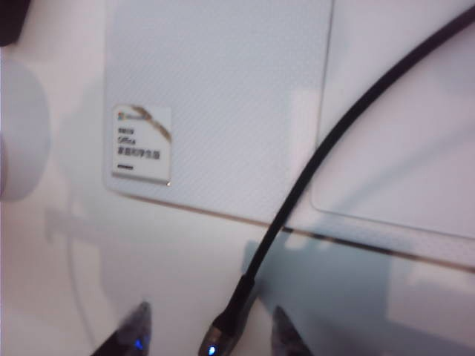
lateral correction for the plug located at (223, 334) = Right: 0.2 cm.
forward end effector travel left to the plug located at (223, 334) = 1.6 cm.
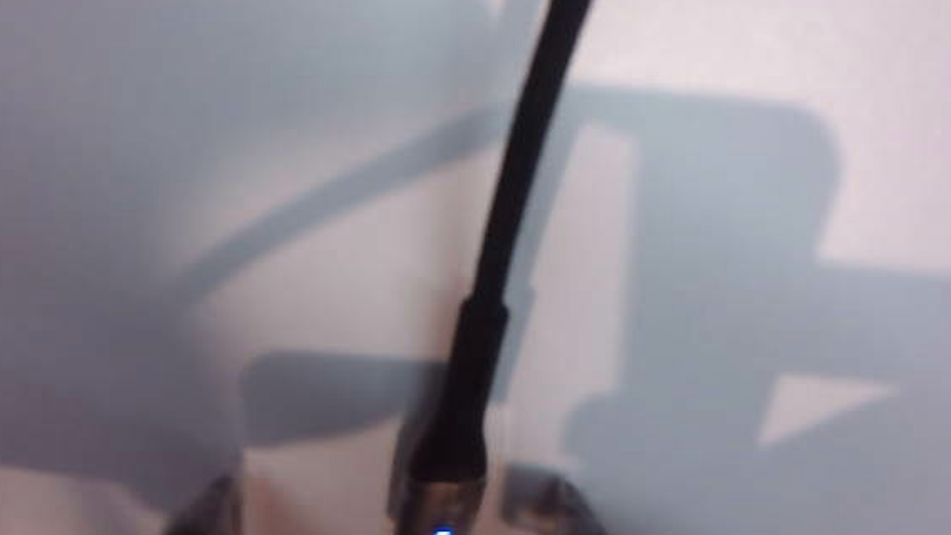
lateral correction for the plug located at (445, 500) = Right: 0.6 cm.
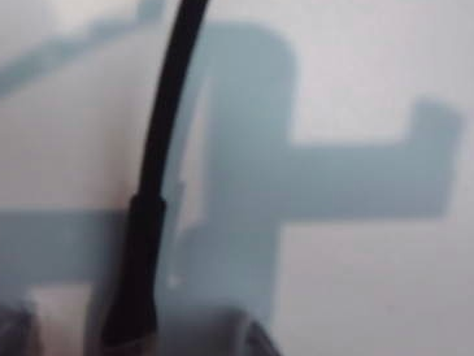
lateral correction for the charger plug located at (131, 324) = Left: 0.1 cm.
